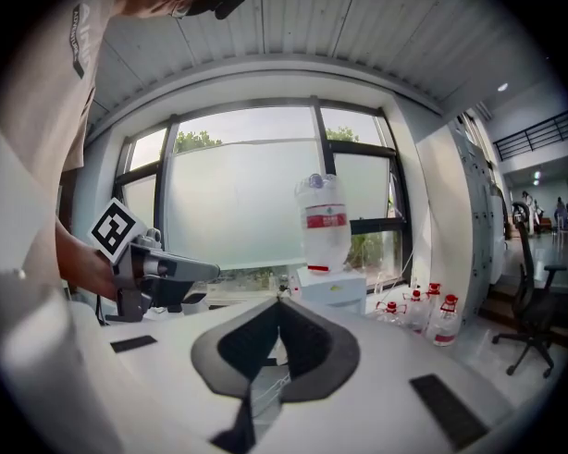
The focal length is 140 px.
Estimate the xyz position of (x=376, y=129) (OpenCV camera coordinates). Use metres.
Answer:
(1.187, -1.250, 1.396)

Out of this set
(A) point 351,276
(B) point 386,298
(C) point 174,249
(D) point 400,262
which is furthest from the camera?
(D) point 400,262

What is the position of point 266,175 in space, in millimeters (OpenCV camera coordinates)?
(-159, -485, 1254)

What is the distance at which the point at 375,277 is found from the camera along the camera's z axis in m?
1.42

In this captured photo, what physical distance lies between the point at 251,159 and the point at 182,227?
0.95 m

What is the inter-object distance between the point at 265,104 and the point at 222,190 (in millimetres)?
1109

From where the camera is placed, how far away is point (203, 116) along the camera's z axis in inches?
49.34

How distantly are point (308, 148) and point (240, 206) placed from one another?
0.88 meters

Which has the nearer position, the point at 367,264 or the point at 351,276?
the point at 351,276

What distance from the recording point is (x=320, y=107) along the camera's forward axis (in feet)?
4.03

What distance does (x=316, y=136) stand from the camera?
126.0cm

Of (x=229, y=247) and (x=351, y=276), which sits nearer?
(x=351, y=276)

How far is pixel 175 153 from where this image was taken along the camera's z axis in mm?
1217

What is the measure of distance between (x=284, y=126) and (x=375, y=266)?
6.126 feet

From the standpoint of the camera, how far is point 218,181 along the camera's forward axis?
1233 millimetres

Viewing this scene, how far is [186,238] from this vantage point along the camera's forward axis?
3.941 ft

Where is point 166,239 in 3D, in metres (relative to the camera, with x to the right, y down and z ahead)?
(-1.190, 0.130, 1.157)

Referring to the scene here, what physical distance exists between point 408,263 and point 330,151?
1469 mm

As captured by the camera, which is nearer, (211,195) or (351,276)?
(351,276)

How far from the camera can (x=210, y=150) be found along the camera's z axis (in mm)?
1240

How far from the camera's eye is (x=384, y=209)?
1319 millimetres

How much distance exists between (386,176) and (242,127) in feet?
5.50

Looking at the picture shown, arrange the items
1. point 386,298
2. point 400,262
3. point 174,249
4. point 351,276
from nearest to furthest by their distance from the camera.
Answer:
point 351,276, point 386,298, point 174,249, point 400,262
